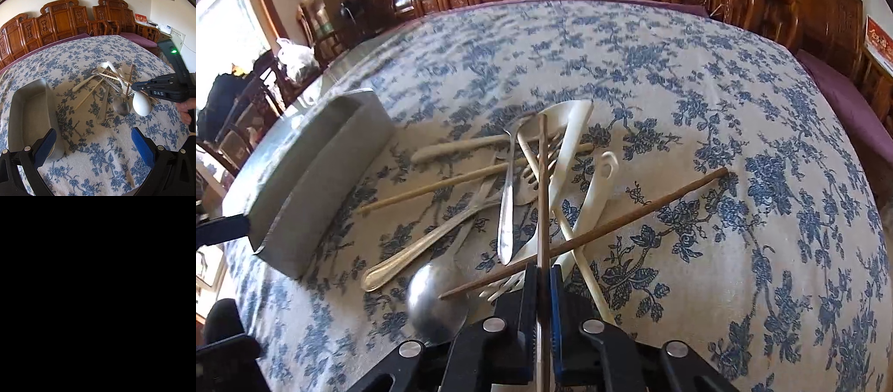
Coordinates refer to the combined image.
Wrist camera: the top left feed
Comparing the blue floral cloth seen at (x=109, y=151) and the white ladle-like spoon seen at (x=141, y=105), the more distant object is the white ladle-like spoon.
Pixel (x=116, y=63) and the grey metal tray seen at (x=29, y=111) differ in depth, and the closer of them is the grey metal tray seen at (x=29, y=111).
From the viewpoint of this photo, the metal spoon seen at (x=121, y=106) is twenty-three centimetres away.
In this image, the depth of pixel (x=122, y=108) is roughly twenty-two centimetres.
